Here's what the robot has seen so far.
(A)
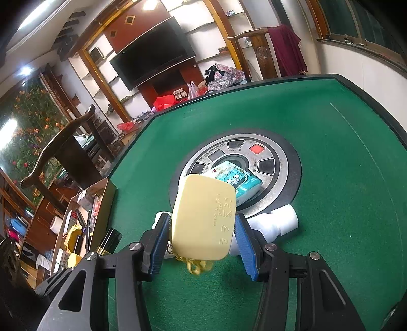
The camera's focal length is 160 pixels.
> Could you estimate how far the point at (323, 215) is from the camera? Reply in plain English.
The distance between the lens and the point at (323, 215) is 5.6 inches.
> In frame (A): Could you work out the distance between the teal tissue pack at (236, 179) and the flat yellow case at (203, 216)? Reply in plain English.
The actual distance between the teal tissue pack at (236, 179) and the flat yellow case at (203, 216) is close to 4.3 inches.
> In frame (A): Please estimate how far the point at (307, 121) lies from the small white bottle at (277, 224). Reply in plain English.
The direct distance between the point at (307, 121) and the small white bottle at (277, 224) works out to 9.8 inches.
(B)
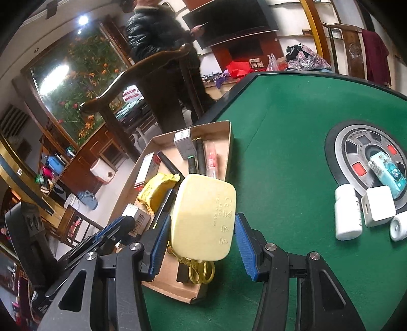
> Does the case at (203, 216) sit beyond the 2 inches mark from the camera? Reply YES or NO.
YES.
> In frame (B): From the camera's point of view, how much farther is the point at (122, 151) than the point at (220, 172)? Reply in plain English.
The depth gap between the point at (220, 172) and the farther point at (122, 151) is 91.2 inches.
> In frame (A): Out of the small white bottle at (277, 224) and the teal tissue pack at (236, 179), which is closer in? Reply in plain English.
Of the small white bottle at (277, 224) and the teal tissue pack at (236, 179), the shallower in depth is the small white bottle.
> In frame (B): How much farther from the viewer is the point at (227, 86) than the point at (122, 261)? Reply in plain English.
With the point at (122, 261) set to zero depth, the point at (227, 86) sits at 77.0 inches.
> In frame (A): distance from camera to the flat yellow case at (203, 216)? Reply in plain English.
The flat yellow case at (203, 216) has a depth from the camera of 4.5 inches.
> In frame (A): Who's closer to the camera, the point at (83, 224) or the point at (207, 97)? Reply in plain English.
Between the point at (83, 224) and the point at (207, 97), the lens is nearest to the point at (83, 224).
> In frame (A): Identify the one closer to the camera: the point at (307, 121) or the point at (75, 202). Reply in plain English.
Depth-wise, of the point at (307, 121) and the point at (75, 202), the nearer is the point at (307, 121).
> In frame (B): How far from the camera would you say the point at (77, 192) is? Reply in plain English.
The point at (77, 192) sits 80.8 inches from the camera.
